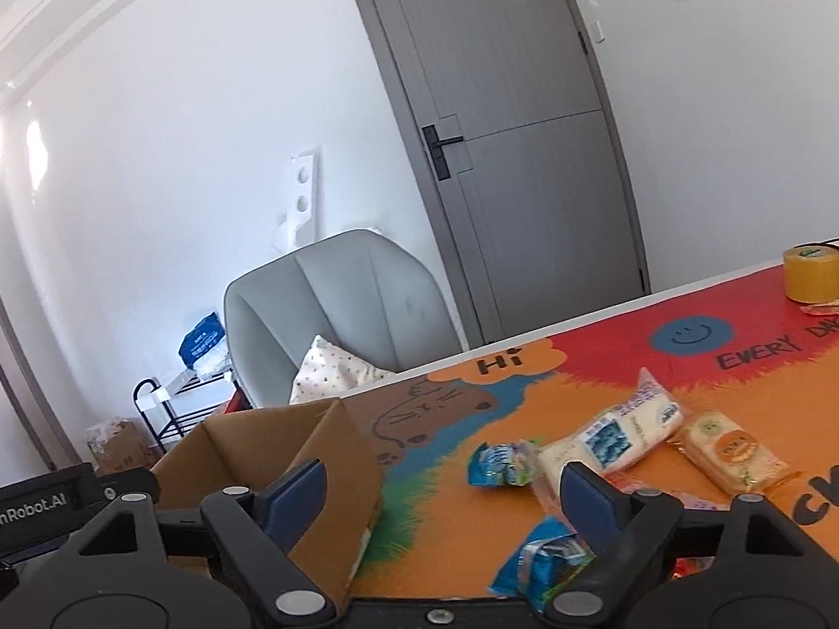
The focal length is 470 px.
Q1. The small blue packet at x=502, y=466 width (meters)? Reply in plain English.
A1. The real-world width of the small blue packet at x=502, y=466 is close to 0.03 m.

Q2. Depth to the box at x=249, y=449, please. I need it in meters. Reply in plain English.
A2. The distance from the camera to the box at x=249, y=449 is 0.36 m.

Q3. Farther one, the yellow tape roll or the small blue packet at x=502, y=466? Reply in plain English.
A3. Comparing the yellow tape roll with the small blue packet at x=502, y=466, the object at greater depth is the yellow tape roll.

